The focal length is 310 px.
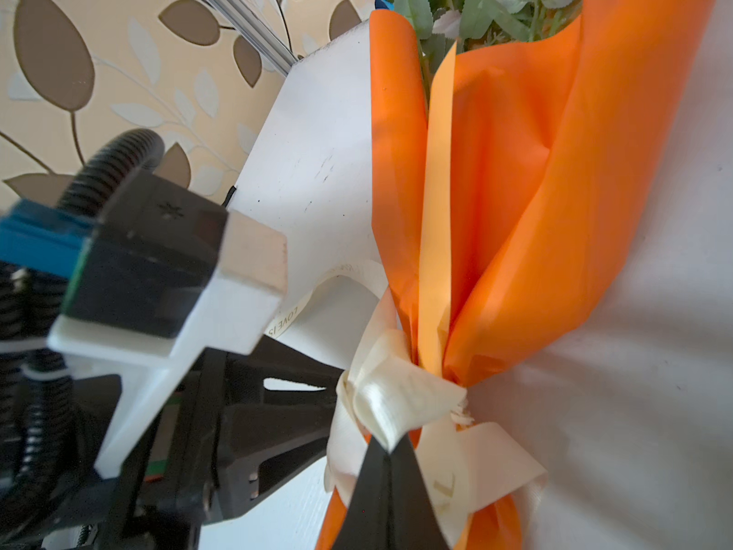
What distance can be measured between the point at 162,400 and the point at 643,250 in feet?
0.685

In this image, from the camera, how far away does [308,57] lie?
604mm

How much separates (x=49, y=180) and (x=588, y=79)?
2.318ft

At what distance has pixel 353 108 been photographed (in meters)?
0.395

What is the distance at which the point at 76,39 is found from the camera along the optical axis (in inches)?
19.88

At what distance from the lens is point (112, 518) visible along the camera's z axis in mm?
112

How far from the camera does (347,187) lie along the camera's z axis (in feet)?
1.112

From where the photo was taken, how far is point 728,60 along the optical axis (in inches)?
5.42

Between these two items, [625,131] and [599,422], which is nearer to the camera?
[625,131]

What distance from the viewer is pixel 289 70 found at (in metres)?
0.695

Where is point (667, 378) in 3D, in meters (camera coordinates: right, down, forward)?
(0.126, 0.041, 0.120)

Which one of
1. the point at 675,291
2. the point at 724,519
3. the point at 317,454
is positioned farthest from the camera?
the point at 317,454

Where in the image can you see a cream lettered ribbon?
(397, 395)

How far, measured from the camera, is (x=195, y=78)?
609mm

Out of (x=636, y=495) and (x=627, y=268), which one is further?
(x=627, y=268)

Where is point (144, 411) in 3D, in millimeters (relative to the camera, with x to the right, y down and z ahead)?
(-74, 43, 111)

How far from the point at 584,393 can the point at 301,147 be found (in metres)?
0.447

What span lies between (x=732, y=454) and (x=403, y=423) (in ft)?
0.411
